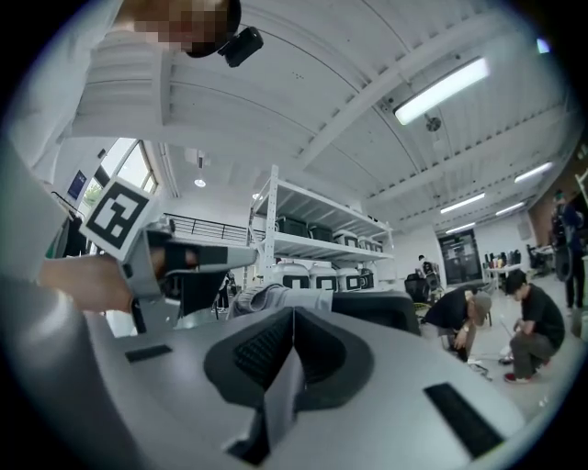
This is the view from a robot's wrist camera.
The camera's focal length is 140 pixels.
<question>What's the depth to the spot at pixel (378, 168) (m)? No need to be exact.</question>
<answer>2.1</answer>
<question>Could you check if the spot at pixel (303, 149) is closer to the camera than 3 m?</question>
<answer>Yep</answer>
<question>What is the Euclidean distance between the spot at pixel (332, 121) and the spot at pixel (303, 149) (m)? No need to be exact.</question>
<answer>0.6</answer>
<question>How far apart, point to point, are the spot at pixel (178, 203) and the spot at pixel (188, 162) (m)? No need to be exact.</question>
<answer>2.5</answer>
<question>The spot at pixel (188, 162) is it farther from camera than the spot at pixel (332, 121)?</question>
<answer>Yep</answer>
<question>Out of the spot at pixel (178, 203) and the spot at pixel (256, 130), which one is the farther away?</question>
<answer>spot at pixel (178, 203)</answer>
